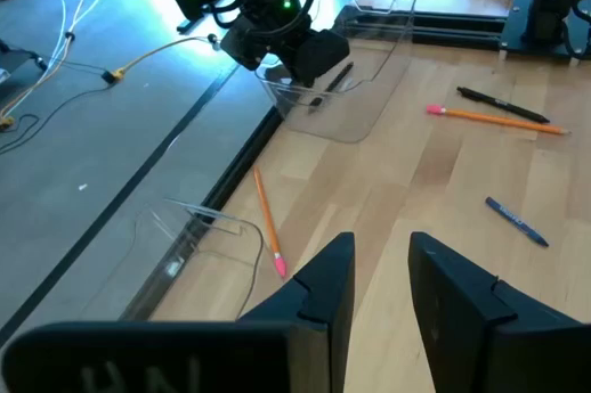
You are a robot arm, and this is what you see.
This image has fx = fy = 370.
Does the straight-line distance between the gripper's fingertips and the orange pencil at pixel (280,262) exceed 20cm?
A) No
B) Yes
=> B) Yes
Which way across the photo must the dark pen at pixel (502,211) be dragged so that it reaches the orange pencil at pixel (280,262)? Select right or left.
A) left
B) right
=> A) left
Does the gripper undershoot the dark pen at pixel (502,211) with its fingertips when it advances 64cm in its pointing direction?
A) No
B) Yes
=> A) No
